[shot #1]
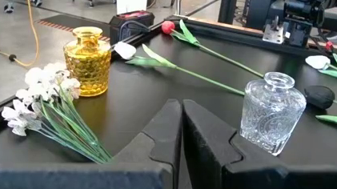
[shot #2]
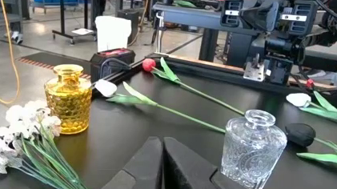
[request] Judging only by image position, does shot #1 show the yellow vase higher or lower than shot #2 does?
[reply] higher
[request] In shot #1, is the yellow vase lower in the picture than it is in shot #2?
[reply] no
